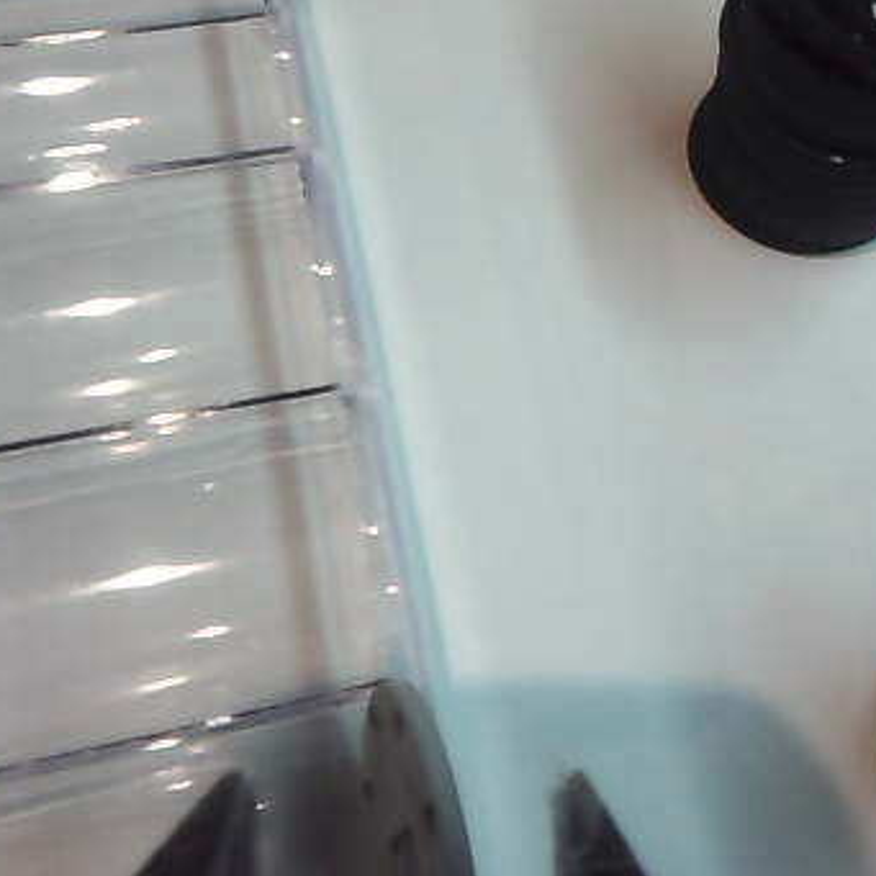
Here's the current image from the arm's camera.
Tell me whether the jaws would still fall short of the chip at pixel [412, 836] once pushed 3 cm along their axis. Write 1 for yes and 0 for no. -> 0
For pointing straight at the chip at pixel [412, 836], is the needed shift up or down in the camera frame? -> Down.
